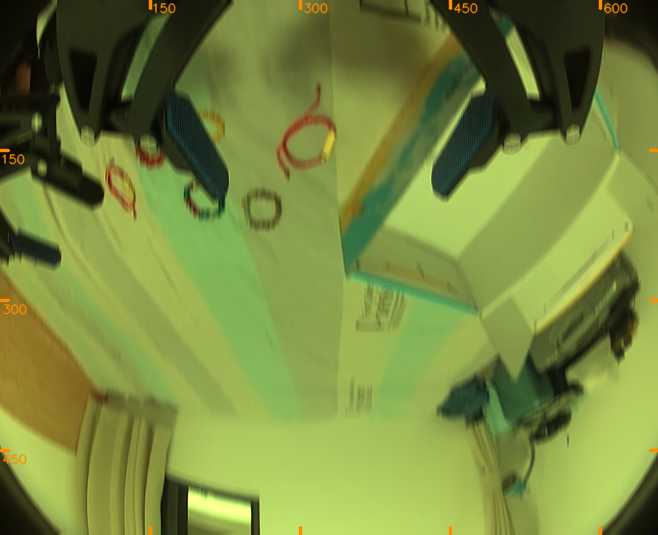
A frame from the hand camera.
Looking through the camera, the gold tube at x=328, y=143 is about 26.6 centimeters away.
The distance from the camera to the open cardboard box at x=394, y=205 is 19.9 centimeters.
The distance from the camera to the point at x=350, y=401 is 85.2 centimeters.
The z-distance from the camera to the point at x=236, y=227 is 35.7 centimeters.
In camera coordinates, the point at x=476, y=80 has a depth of 12.4 centimeters.
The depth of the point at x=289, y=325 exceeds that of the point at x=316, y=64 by 33.4 centimeters.
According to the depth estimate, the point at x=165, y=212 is 32.7 centimeters from the camera.
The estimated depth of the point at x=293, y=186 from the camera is 31.2 centimeters.
